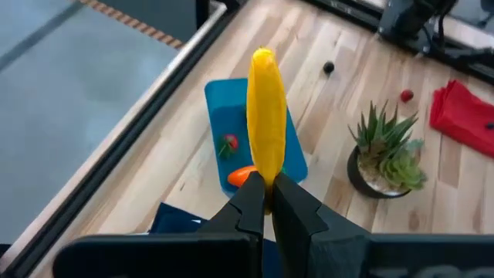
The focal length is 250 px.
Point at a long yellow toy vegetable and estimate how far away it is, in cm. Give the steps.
Pixel: (266, 99)
Edge pixels: (247, 120), (285, 120)
Apparent size = 285 − 247 = 38 px
Actual size ≈ 1.5 cm
Depth = focal length × actual size / apparent size = 250 × 1.5 / 38 = 9.9 cm
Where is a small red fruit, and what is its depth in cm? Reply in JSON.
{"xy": [407, 93], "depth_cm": 51.2}
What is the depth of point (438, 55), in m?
0.580
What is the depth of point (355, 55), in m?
0.562
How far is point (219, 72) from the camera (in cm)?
49.1
